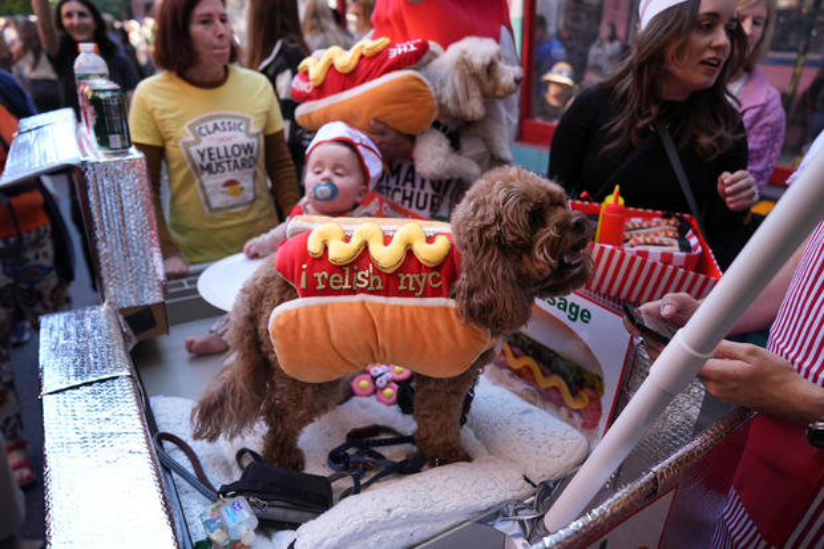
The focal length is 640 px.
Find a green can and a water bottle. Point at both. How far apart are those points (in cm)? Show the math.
Green can: pixel (108, 116), depth ≈ 117.4 cm
Water bottle: pixel (87, 73), depth ≈ 136.0 cm
Offset in the image plane ≈ 19.0 cm
Depth offset = 136.0 − 117.4 = 18.6 cm
Total distance = √(offset in the image plane² + depth offset²) = √(19.0² + 18.6²) = 26.6 cm
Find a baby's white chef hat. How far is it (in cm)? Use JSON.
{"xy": [356, 142], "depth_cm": 125.5}
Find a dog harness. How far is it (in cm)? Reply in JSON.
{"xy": [372, 301], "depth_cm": 93.1}
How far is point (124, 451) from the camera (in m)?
0.79
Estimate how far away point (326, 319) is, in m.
0.94
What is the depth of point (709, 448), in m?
0.77
